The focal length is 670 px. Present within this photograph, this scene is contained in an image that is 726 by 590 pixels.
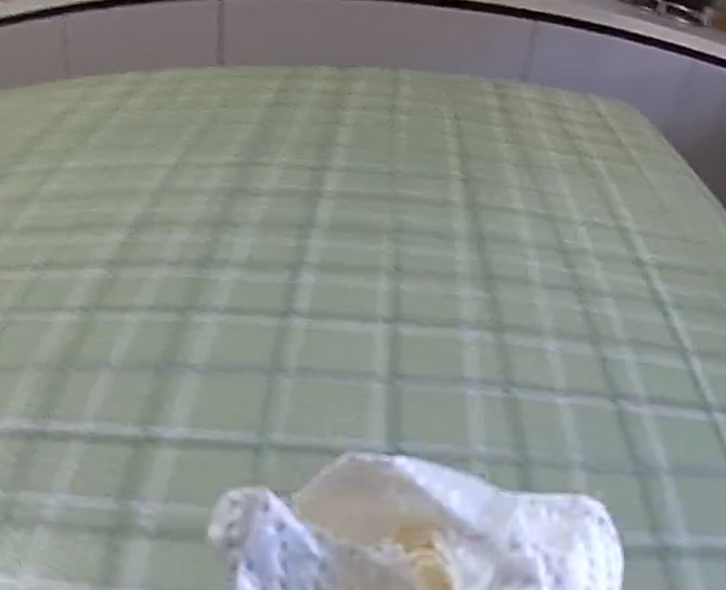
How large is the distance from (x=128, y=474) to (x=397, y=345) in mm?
124

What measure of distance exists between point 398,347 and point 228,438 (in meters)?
0.09

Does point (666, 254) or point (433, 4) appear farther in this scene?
point (433, 4)

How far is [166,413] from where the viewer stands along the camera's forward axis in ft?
0.81

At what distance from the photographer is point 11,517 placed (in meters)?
0.20

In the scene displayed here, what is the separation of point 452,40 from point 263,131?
125.7 centimetres

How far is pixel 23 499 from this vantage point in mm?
210

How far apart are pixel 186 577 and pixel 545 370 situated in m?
0.17

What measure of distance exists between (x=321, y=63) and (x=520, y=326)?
148.6cm

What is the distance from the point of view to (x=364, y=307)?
306 mm

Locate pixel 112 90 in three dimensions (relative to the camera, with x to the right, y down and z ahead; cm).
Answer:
(-23.1, -20.0, 56.8)

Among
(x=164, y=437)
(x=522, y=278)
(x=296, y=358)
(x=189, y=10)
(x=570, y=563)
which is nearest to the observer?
(x=570, y=563)

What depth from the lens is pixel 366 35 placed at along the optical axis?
1.59m

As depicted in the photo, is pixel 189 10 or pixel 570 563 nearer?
pixel 570 563

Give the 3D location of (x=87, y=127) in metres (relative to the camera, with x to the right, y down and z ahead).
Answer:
(-0.220, -0.146, 0.495)

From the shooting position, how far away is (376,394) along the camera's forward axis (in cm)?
25.9

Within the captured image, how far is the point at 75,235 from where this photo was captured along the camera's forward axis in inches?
14.05

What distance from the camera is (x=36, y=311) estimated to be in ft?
0.99

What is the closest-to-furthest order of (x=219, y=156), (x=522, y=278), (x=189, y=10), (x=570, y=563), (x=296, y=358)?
1. (x=570, y=563)
2. (x=296, y=358)
3. (x=522, y=278)
4. (x=219, y=156)
5. (x=189, y=10)

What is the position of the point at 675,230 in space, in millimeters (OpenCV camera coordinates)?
(202, -52, 406)

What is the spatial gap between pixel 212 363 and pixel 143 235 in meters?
0.12

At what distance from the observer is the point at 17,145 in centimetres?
47.7
